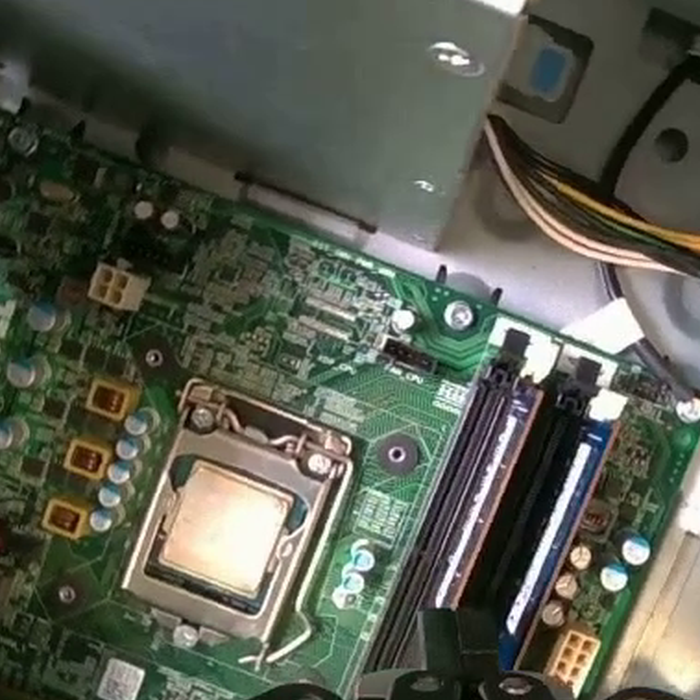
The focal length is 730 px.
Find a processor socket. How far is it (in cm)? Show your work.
Pixel: (253, 482)
Edge pixels: (197, 622), (278, 408)
Size in pixels = sqrt((278 - 197)**2 + (622 - 408)**2) = 229 px
Real size ~ 6.6 cm
Depth = focal length * real size / size in pixels = 730 * 6.6 / 229 = 21.0 cm
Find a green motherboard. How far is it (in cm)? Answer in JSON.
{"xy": [69, 313], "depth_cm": 20.7}
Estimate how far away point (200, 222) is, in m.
0.206
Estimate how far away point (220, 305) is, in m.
0.208
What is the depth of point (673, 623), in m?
0.233
